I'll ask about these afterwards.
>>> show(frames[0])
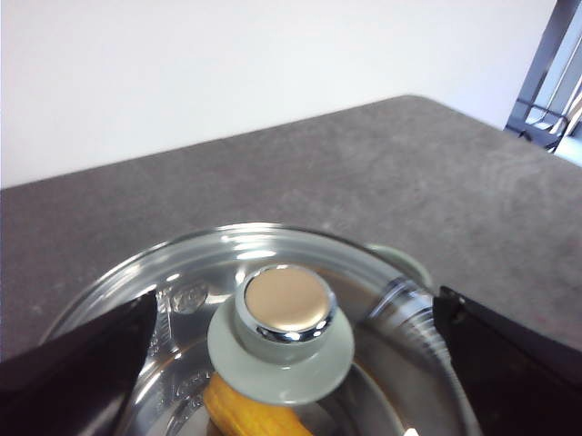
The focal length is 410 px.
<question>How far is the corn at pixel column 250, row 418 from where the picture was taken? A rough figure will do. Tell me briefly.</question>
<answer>Somewhere near 243 millimetres.</answer>
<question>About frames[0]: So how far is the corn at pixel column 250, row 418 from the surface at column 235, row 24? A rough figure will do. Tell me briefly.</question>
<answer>Approximately 565 millimetres.</answer>
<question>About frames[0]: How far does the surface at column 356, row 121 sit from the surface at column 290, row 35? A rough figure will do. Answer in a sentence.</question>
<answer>I get 223 millimetres.</answer>
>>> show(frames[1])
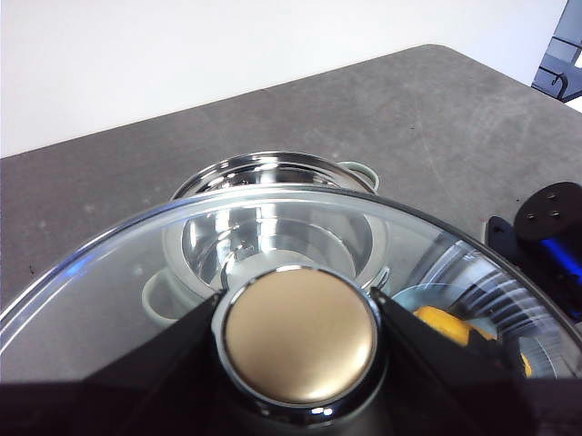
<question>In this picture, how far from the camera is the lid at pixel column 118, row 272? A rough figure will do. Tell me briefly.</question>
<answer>About 169 millimetres.</answer>
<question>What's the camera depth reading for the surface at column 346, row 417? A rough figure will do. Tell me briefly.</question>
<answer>88 millimetres, roughly.</answer>
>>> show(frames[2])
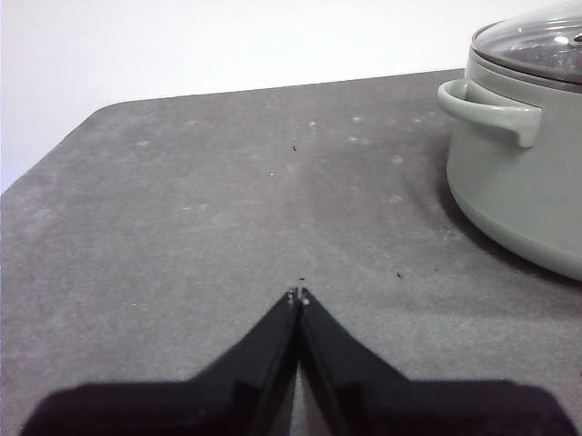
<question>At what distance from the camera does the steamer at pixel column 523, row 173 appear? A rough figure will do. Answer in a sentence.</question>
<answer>It's roughly 263 millimetres from the lens.</answer>
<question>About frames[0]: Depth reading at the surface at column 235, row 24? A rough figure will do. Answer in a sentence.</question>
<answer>The camera is 627 millimetres from the surface at column 235, row 24.</answer>
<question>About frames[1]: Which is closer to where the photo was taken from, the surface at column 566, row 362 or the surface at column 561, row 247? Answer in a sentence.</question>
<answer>That's the surface at column 566, row 362.</answer>
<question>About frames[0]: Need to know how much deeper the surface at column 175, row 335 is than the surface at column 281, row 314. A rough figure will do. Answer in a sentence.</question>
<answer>That's about 89 millimetres.</answer>
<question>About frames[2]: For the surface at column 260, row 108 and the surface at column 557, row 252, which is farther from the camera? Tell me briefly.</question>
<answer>Looks like the surface at column 260, row 108.</answer>
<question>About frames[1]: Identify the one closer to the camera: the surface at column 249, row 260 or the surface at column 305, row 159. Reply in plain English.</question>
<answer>The surface at column 249, row 260, by the look of it.</answer>
